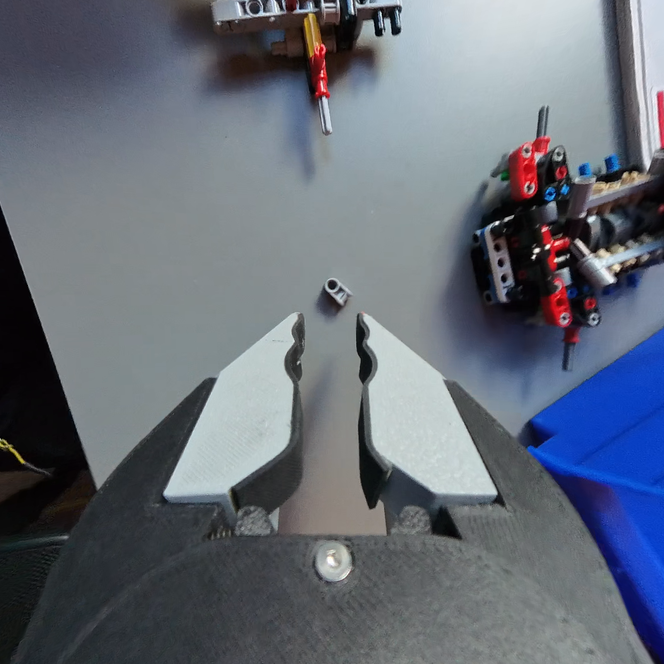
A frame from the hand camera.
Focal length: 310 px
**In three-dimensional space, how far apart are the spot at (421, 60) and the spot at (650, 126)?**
About 12.8 cm

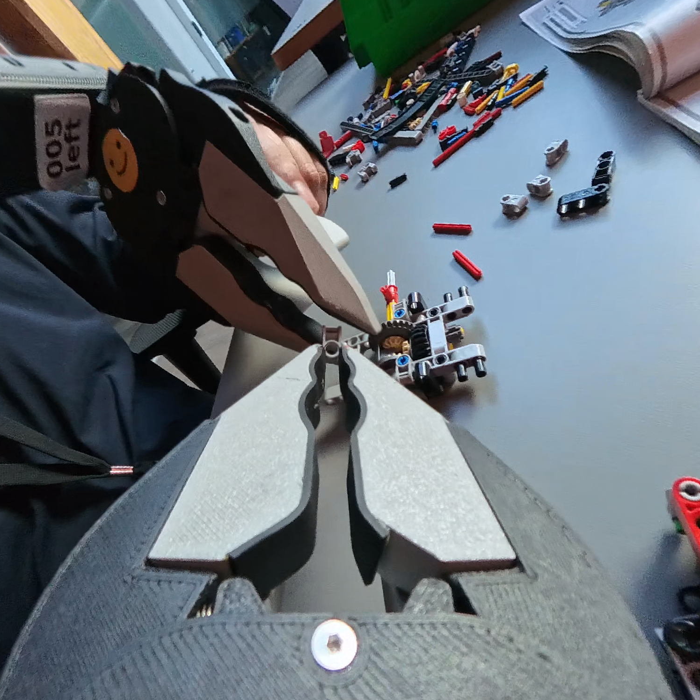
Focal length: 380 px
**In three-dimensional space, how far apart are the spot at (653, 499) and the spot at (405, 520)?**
About 10.4 cm

